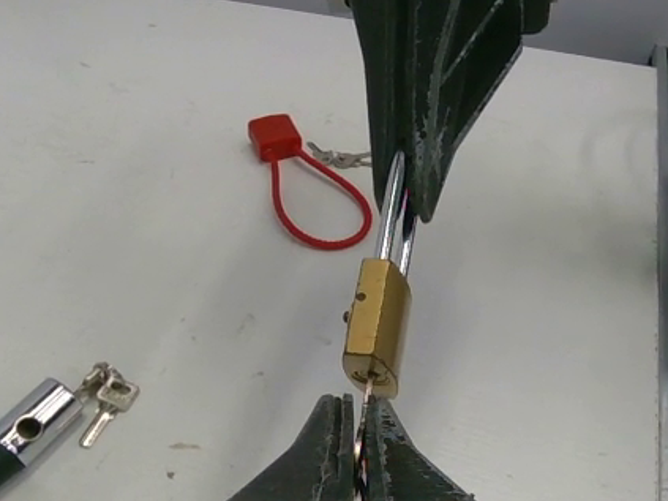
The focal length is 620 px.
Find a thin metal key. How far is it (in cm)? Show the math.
Pixel: (116, 395)
Opposite edges: (87, 448), (124, 380)
Apparent size = √((124 - 87)² + (448 - 380)²) = 77 px
Real size ≈ 4.0 cm
Distance = focal length · real size / apparent size = 620 · 4.0 / 77 = 32.2 cm
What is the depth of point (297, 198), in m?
0.439
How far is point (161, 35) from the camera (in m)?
0.586
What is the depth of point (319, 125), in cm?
49.6
